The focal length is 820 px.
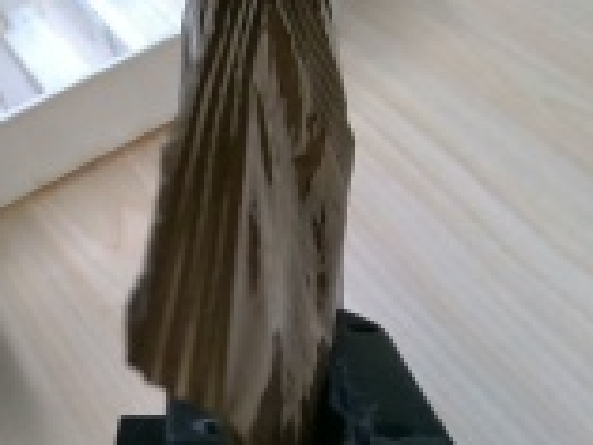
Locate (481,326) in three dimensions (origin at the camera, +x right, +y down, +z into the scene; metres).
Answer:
(0.062, 0.036, 0.289)

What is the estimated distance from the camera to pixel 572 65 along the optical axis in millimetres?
376

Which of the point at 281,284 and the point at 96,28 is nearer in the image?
the point at 281,284

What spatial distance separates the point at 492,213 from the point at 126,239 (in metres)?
0.142

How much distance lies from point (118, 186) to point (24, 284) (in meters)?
0.060

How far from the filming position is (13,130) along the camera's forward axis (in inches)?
12.14

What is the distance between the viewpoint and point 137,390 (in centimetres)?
28.1

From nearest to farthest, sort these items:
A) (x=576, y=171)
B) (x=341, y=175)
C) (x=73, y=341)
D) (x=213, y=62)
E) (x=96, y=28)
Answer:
(x=213, y=62)
(x=341, y=175)
(x=73, y=341)
(x=576, y=171)
(x=96, y=28)

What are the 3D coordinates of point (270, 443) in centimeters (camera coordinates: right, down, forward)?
(-0.3, 2.1, 7.5)

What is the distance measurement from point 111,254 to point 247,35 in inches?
10.52

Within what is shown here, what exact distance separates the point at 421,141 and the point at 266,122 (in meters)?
0.288

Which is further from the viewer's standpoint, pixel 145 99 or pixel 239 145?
pixel 145 99

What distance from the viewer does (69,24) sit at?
16.17 inches

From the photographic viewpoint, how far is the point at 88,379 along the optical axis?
28.5 cm

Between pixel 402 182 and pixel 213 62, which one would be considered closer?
pixel 213 62

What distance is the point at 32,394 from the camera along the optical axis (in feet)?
0.928

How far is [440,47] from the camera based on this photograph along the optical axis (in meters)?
0.392

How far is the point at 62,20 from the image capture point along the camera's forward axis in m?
0.413

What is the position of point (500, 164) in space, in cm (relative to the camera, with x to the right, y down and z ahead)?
(7.9, -2.2, 34.0)

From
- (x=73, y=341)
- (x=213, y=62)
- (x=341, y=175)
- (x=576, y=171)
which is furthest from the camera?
(x=576, y=171)

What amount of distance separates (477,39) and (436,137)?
6.7cm

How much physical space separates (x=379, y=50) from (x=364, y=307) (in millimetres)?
145

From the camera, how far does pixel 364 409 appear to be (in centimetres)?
7.8
